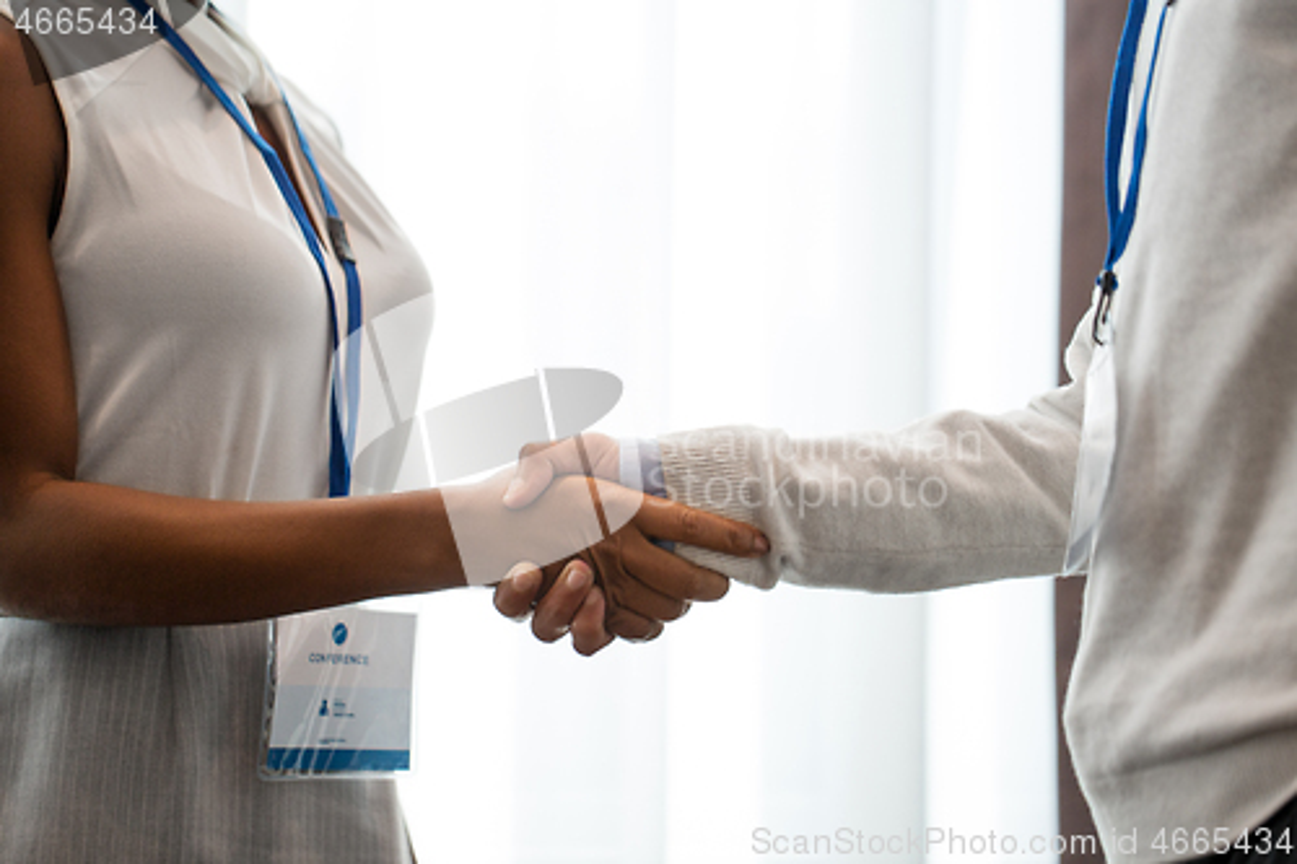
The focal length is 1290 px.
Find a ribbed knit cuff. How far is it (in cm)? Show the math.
Pixel: (717, 491)
Edges: (696, 432), (758, 587)
Apparent span = √((758 − 696)² + (587 − 432)²) = 167 px
Real span ≈ 9.9 cm
Distance from the camera = focal length × real span / apparent span = 1290 × 9.9 / 167 = 76.5 cm
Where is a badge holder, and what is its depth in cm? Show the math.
Pixel: (1095, 439)
Edges: (1080, 572), (1108, 286)
Apparent span = √((1108 − 1080)² + (572 − 286)²) = 287 px
Real span ≈ 14.1 cm
Distance from the camera = focal length × real span / apparent span = 1290 × 14.1 / 287 = 63.4 cm
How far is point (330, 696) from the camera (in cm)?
69.2
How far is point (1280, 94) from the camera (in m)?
0.570
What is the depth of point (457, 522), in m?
0.741
